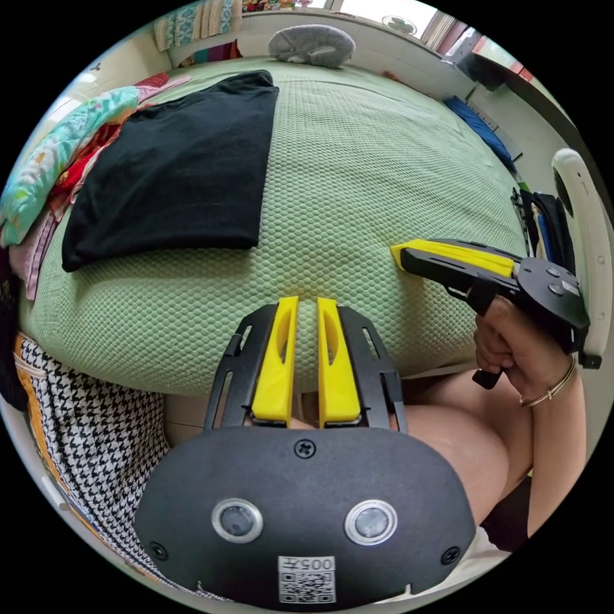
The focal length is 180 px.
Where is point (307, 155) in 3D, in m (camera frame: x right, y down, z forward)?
(0.001, -0.231, 0.221)

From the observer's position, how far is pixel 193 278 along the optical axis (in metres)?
0.183

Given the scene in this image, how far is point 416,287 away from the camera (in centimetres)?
21.2

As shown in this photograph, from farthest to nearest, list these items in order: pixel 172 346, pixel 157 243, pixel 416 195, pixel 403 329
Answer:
pixel 416 195 > pixel 403 329 > pixel 172 346 > pixel 157 243

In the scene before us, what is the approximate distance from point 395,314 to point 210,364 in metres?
0.232

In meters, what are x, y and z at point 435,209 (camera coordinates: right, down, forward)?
(0.225, -0.172, 0.243)

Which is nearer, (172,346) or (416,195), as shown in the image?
(172,346)

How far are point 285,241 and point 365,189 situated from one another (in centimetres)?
14.9

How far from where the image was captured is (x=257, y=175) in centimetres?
18.5

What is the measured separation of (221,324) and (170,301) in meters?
0.069

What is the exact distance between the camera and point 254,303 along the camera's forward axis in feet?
0.643

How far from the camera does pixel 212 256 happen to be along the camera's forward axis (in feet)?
0.626

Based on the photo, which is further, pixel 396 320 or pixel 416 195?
pixel 416 195

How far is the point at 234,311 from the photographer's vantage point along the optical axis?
191 millimetres

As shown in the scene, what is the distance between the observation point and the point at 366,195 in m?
0.227

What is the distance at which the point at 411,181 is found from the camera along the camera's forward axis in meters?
0.246

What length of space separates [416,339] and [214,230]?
277mm

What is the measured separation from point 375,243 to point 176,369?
0.985 feet

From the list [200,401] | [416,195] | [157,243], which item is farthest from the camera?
[200,401]

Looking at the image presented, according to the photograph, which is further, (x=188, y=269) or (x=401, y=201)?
(x=401, y=201)

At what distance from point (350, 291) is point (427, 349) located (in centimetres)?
14.3

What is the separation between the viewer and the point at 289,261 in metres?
0.208

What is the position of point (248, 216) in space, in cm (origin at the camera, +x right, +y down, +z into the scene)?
(-6.5, -10.0, 18.0)
